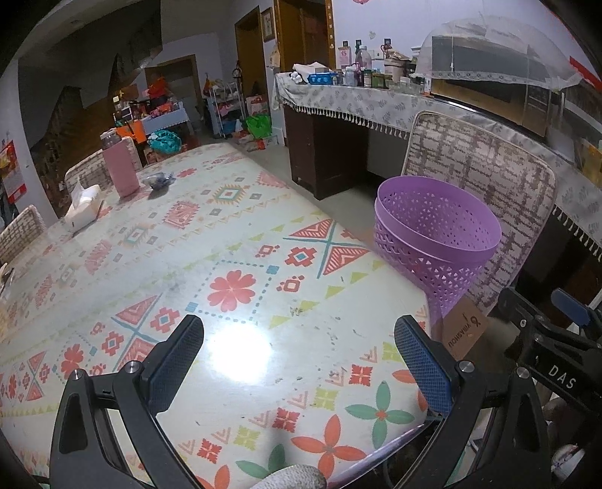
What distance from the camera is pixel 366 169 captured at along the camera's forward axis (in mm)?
1861

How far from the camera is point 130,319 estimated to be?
20.8cm

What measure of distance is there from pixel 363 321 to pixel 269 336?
0.085 meters

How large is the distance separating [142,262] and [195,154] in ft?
1.601

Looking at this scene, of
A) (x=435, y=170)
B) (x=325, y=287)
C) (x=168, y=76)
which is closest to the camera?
(x=325, y=287)

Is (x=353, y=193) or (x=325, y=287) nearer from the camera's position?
(x=325, y=287)

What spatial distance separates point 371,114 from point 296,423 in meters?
1.168

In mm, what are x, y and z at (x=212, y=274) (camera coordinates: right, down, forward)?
(-101, 28, 253)

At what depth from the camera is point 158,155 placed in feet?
6.880

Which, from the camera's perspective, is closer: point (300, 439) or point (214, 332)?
point (300, 439)

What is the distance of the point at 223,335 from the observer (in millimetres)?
196

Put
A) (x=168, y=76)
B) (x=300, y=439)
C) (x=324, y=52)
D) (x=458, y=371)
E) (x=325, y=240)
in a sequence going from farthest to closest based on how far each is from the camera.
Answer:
(x=168, y=76) → (x=324, y=52) → (x=325, y=240) → (x=300, y=439) → (x=458, y=371)

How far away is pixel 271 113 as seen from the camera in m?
2.843

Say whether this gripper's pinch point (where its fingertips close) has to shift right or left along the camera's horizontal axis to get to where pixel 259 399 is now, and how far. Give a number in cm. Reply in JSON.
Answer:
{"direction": "left", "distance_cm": 3.1}

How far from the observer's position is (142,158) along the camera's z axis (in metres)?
2.085

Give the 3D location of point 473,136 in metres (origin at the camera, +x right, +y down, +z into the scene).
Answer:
(0.405, -0.266, 0.377)

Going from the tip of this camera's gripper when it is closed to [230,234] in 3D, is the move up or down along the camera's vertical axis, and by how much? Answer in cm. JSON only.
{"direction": "up", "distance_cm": 5.6}

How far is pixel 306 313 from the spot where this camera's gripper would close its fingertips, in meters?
0.083

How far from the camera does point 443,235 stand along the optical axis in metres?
0.403

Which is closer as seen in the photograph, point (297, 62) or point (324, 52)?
point (324, 52)

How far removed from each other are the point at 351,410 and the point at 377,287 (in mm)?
124

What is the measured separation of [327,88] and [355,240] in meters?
1.217

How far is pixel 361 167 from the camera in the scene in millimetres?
1827

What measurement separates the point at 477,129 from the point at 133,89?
376.6 cm

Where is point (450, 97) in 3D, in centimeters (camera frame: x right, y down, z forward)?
(59.0, -60.1, 61.1)

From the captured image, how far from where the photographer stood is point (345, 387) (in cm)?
15.5

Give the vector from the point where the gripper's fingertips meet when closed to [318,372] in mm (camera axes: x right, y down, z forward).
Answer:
(15, 63, 36)
